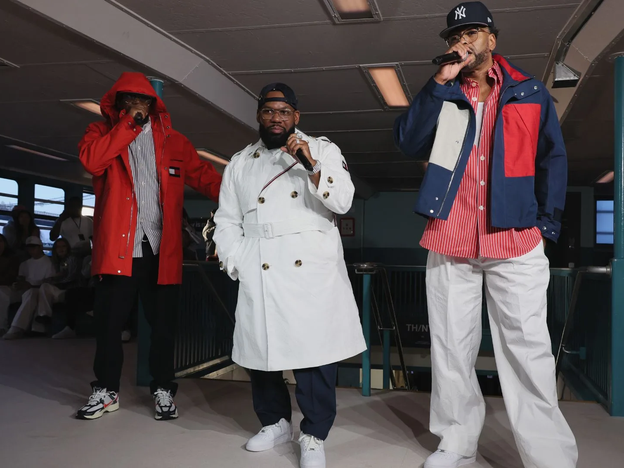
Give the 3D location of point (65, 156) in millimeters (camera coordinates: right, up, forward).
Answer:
(-4544, 1431, 11797)

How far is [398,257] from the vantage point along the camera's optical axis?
54.9ft

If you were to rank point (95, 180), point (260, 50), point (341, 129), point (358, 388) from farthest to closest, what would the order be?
point (341, 129) > point (260, 50) > point (358, 388) > point (95, 180)

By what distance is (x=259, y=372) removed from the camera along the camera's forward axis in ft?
9.64

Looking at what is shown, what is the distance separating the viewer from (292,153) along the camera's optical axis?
103 inches

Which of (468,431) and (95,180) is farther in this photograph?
(95,180)

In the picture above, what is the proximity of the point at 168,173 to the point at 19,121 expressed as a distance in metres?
6.30

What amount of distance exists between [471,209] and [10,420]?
8.84 ft

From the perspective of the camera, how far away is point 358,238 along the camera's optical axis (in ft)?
55.4

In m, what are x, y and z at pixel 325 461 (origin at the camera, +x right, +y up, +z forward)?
(0.06, -0.97, 2.66)

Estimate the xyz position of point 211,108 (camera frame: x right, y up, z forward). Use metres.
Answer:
(-1.19, 1.49, 7.50)

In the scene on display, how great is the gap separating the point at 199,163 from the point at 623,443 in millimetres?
2770

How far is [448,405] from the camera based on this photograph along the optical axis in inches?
103

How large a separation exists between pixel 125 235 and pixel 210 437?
115cm

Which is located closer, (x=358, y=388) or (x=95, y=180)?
(x=95, y=180)

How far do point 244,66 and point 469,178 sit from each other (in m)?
4.08

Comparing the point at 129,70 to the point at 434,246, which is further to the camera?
the point at 129,70

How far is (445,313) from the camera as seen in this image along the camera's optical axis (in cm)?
259

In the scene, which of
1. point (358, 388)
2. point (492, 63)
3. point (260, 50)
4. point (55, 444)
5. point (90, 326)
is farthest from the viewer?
point (90, 326)

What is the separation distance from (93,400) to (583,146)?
8633 millimetres

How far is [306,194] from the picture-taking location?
9.23 ft

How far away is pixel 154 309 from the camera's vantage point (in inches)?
142

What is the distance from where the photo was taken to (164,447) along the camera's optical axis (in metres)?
2.96
